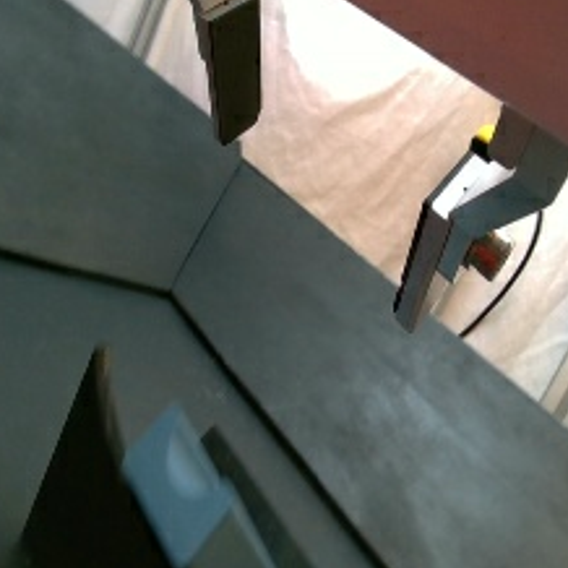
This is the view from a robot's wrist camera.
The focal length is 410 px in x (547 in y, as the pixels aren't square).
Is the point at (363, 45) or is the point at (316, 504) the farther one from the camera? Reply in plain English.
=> I'd go with the point at (363, 45).
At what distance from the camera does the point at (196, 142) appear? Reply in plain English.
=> 537 mm.
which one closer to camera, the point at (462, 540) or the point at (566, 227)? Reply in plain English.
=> The point at (462, 540) is in front.
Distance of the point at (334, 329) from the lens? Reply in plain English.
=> Approximately 437 mm.
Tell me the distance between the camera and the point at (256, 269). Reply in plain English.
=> That's 487 mm.
